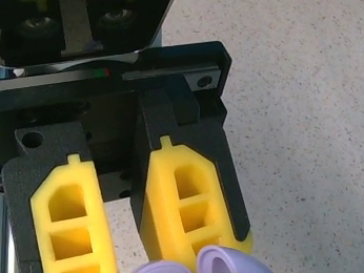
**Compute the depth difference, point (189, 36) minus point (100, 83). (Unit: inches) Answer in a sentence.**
From the camera, point (189, 36) is more distant than point (100, 83) by 17.0 inches.

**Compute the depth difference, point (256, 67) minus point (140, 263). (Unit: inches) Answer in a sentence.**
From the camera, point (256, 67) is more distant than point (140, 263) by 5.7 inches.

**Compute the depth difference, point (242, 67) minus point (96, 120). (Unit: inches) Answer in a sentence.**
From the camera, point (242, 67) is more distant than point (96, 120) by 15.9 inches.

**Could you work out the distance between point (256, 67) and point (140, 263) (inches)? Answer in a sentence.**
Point (256, 67) and point (140, 263) are 11.5 inches apart.

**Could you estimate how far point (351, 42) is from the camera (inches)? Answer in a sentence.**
Point (351, 42) has a depth from the camera of 22.9 inches.

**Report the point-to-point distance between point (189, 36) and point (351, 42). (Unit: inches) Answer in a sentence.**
Point (189, 36) and point (351, 42) sit about 8.9 inches from each other.

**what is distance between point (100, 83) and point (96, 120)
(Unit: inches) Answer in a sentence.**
Measured point to point, point (100, 83) and point (96, 120) are 0.5 inches apart.

